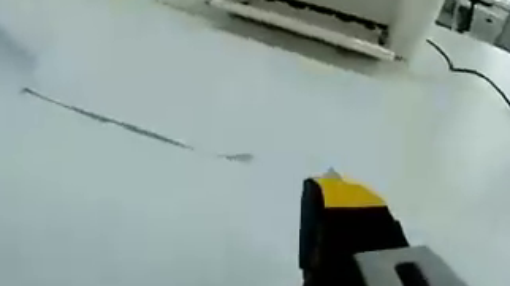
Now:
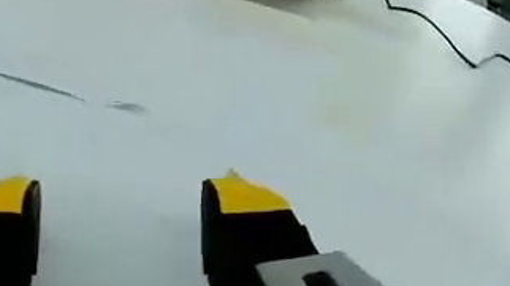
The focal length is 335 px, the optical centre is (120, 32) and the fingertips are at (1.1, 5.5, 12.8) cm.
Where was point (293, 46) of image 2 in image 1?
[367, 105]
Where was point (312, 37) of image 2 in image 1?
[382, 97]
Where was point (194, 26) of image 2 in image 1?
[278, 83]
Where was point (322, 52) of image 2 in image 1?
[392, 111]
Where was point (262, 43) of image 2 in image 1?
[339, 102]
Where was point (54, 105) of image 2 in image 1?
[158, 150]
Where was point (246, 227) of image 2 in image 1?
[346, 221]
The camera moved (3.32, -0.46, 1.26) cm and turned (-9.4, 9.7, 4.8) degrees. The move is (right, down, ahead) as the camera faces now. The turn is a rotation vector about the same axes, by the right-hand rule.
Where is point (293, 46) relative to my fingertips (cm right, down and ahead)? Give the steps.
In image 1: (367, 105)
Lens distortion: too large to triangulate
Estimated depth ≈ 26.9 cm
Right of the camera ≈ 15.4 cm
Down from the camera ≈ 1.2 cm
Offset = (right, down, depth) - fingertips = (15.4, 1.2, 26.9) - (1.1, 5.5, 12.8) = (14.3, -4.3, 14.1) cm
If I closed now, would that point be between the fingertips? no
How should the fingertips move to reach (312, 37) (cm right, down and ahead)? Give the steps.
In image 1: (382, 97)
Lens distortion: too large to triangulate
Estimated depth ≈ 28.7 cm
Right of the camera ≈ 18.7 cm
Down from the camera ≈ 0.4 cm
Offset = (right, down, depth) - fingertips = (18.7, 0.4, 28.7) - (1.1, 5.5, 12.8) = (17.6, -5.1, 15.9) cm
If I closed now, would that point be between the fingertips? no
